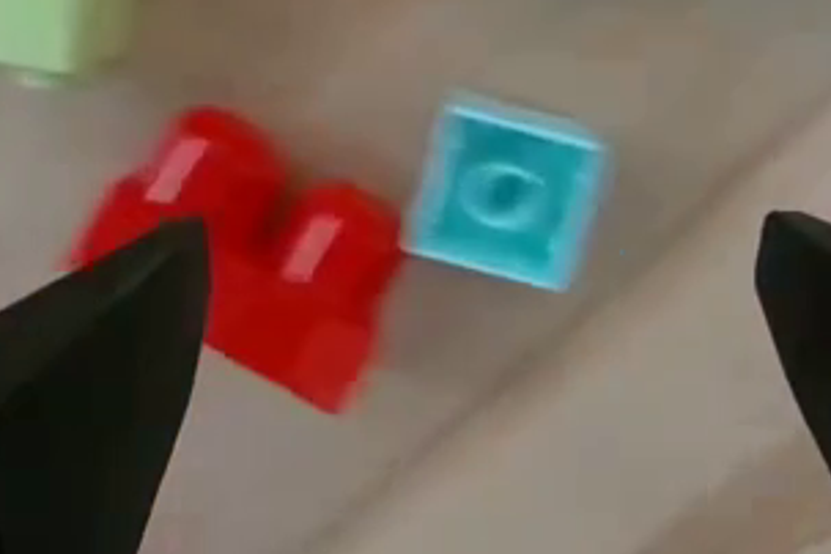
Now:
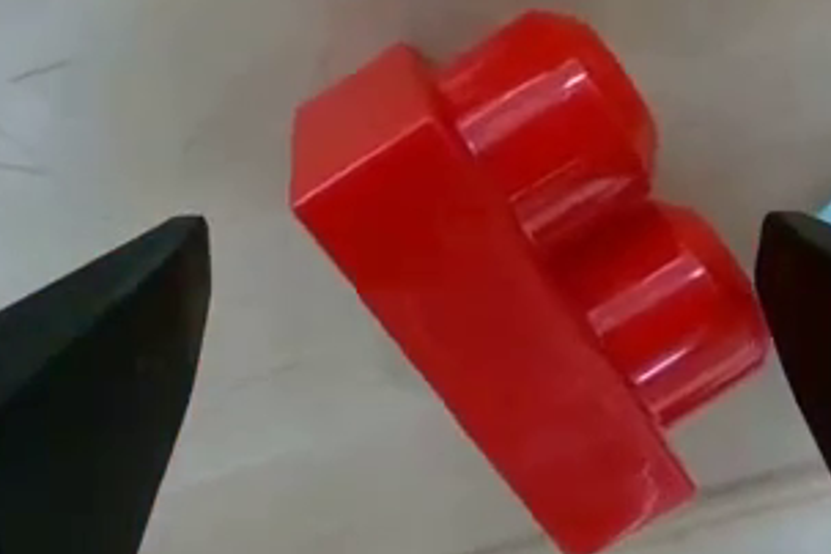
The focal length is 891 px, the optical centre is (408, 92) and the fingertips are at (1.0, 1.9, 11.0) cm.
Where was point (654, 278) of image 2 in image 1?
[309, 236]
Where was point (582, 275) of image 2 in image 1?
[270, 251]
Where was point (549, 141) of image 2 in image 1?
[202, 183]
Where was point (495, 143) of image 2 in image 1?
[174, 195]
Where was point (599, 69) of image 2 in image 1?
[217, 132]
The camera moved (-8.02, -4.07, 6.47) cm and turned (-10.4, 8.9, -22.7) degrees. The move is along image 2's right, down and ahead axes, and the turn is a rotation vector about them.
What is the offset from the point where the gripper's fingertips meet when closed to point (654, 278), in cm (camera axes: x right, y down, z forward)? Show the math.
Match in image 1: (309, 236)
Lens distortion: small
With the camera's turn undone = (309, 236) rotated by (10.4, -8.9, 22.7) degrees = (152, 1)
Parallax in x = 152 - 654 = -502 px
Pixels from centre = 152 - 408 = -256 px
Depth = (focal length * move right - pixels from centre * move ahead) / parallax = (891 * (-8.02) - (-256) * 6.47) / (-502) = (-7145.82 - (-1656.32)) / (-502) = -5489.5 / (-502) = 10.9 cm
Right of the camera = (x - centre x) * depth / focal length = (654 - 408) * 10.9 / 891 = 3.0 cm
Down from the camera = (y - centre y) * depth / focal length = (278 - 92) * 10.9 / 891 = 2.3 cm
Offset = (right, down, depth) - fingertips = (3.0, 2.3, 10.9) - (1.0, 1.9, 11.0) = (2.0, 0.4, -0.1) cm
Between the fingers? maybe
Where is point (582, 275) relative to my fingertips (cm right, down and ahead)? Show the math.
Match in image 1: (270, 251)
Lens distortion: small
With the camera's turn undone = (270, 251) rotated by (10.4, -8.9, 22.7) degrees = (108, 0)
Parallax in x = 108 - 582 = -474 px
Pixels from centre = 108 - 408 = -300 px
Depth = (focal length * move right - pixels from centre * move ahead) / parallax = (891 * (-8.02) - (-300) * 6.47) / (-474) = (-7145.82 - (-1941)) / (-474) = -5204.82 / (-474) = 11.0 cm
Right of the camera = (x - centre x) * depth / focal length = (582 - 408) * 11.0 / 891 = 2.1 cm
Down from the camera = (y - centre y) * depth / focal length = (275 - 92) * 11.0 / 891 = 2.3 cm
Offset = (right, down, depth) - fingertips = (2.1, 2.3, 11.0) - (1.0, 1.9, 11.0) = (1.1, 0.4, 0.0) cm
Between the fingers? yes
